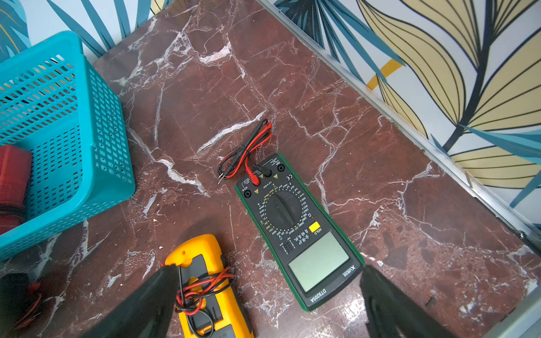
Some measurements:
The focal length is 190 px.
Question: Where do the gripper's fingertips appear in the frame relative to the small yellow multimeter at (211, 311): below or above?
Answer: above

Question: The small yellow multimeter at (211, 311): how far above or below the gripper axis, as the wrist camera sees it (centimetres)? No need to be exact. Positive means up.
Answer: -15

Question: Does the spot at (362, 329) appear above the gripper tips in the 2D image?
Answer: no

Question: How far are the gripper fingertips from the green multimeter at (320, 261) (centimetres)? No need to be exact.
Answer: 15

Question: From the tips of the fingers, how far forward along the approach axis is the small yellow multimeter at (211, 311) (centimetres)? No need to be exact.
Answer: 6

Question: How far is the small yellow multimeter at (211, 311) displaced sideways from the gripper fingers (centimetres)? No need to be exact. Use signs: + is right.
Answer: -6

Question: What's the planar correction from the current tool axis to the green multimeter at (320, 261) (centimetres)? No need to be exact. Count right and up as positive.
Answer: (6, -10)

